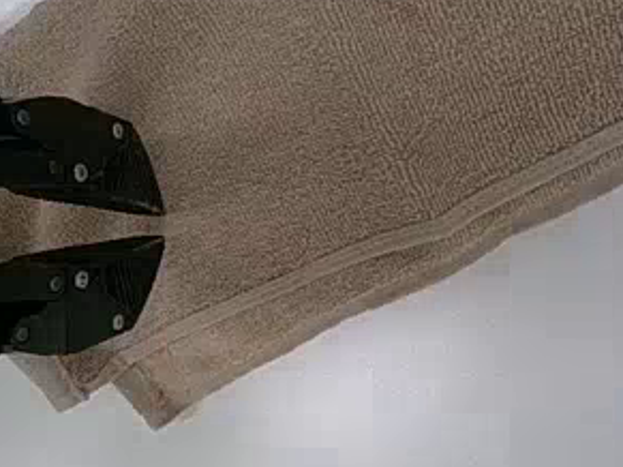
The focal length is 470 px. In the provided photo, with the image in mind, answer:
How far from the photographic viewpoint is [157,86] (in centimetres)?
20.3

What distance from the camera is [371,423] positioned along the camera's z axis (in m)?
0.253

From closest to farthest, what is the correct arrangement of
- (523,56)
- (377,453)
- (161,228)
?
(523,56) < (161,228) < (377,453)

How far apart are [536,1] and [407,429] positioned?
8.29 inches

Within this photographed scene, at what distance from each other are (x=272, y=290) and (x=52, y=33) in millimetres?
150

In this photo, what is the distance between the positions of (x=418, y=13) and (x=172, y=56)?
104mm

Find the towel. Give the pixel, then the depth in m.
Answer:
(341,161), 0.191 m

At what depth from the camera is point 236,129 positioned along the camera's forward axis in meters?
0.200

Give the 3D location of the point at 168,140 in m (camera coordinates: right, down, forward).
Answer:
(-0.064, -0.041, 0.207)

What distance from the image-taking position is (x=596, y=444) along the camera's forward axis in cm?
23.9

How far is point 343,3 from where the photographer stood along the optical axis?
179 millimetres

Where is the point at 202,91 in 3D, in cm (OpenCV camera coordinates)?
(-4.7, -6.2, 20.0)

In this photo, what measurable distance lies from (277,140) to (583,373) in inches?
7.40

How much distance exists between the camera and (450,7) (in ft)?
0.565

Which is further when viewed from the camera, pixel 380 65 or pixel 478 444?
pixel 478 444

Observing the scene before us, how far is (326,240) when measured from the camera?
0.620 ft

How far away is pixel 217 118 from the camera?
0.201 m
